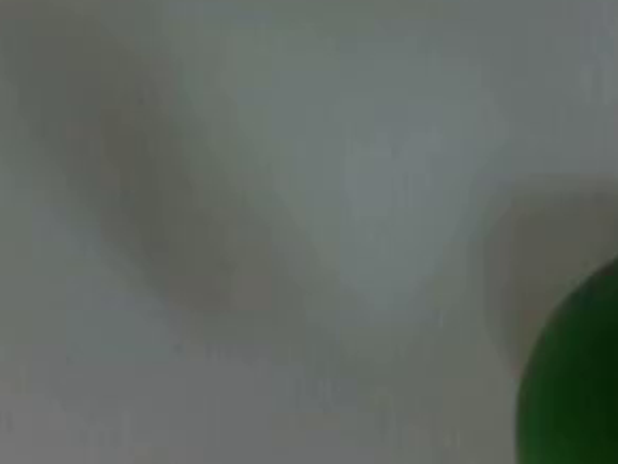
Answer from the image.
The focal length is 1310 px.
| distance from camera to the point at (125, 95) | 5.9 inches. |
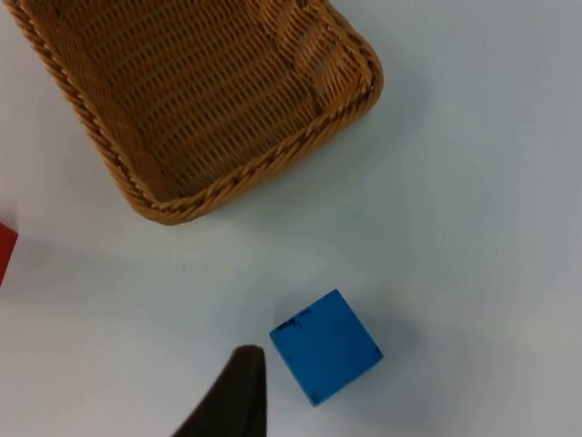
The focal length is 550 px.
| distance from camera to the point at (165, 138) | 16.4 inches. |
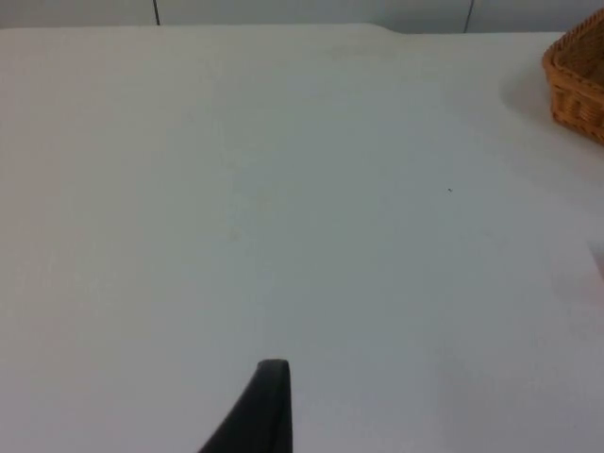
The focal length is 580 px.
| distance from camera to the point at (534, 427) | 15.9 inches. |
